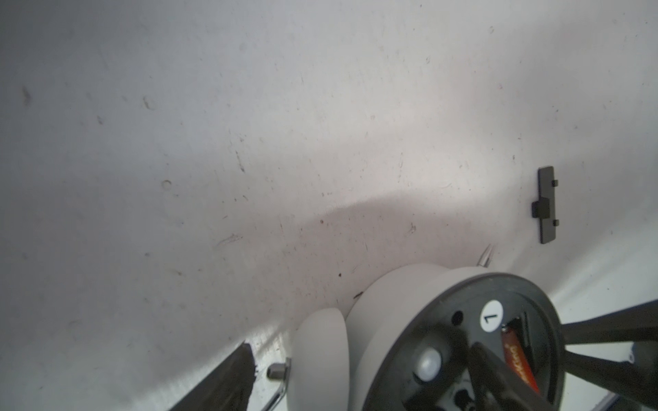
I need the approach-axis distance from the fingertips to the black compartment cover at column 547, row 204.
The black compartment cover at column 547, row 204 is 10.5 cm ahead.
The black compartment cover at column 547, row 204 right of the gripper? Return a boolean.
true
